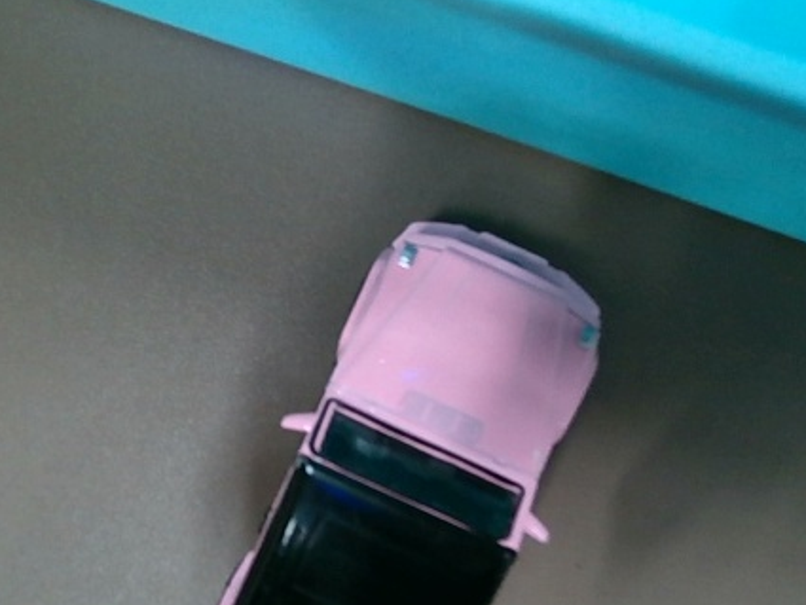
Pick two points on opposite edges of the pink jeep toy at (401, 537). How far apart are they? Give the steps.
Physical span ≈ 4.2 cm
Endpoints: (279, 493), (503, 575)
Span in pixels = sqrt((503 - 279)^2 + (575 - 493)^2) = 239 px
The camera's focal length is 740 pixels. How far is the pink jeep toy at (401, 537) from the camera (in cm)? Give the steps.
Depth = focal length * physical span / span in pixels = 740 * 4.2 / 239 = 13.0 cm
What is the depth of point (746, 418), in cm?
16.6
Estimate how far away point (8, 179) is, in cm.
16.8
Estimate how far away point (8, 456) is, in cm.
17.7
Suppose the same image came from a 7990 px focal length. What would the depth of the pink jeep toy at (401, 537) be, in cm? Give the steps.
Depth = focal length * physical span / span in pixels = 7990 * 4.2 / 239 = 140.4 cm
